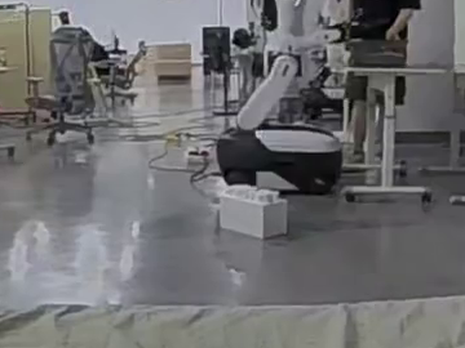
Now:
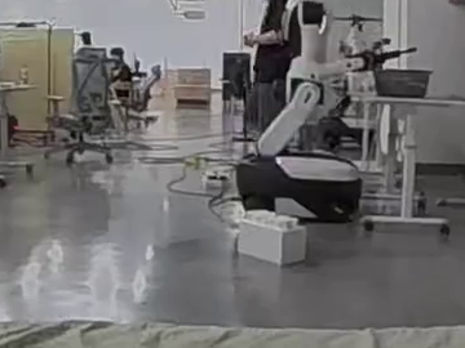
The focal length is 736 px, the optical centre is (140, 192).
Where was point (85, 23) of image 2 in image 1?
[63, 3]
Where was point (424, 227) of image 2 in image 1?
[405, 196]
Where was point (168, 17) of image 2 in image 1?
out of view
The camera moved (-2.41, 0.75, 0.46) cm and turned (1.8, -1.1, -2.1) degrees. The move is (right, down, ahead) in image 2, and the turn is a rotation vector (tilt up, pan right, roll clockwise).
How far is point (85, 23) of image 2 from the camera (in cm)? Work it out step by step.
In image 1: (63, 3)
Lens distortion: small
Without the rotation = (63, 3) rotated by (-1.8, 1.1, 2.1) degrees = (84, 25)
Parallax in y = 25 - 23 = 2 px, too small to triangulate
Depth ~ 728.7 cm
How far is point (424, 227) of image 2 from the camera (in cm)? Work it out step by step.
In image 1: (405, 196)
Lens distortion: too large to triangulate
Depth ~ 386.8 cm
